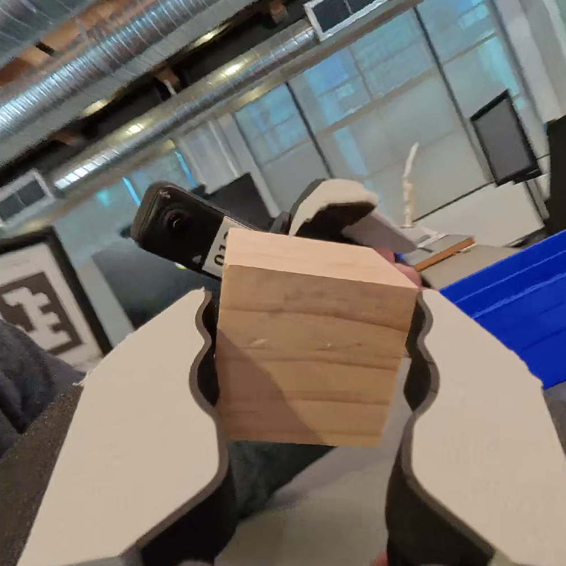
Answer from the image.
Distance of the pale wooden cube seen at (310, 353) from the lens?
Looks like 4.7 inches.
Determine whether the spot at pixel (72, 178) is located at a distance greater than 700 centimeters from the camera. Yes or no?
No.
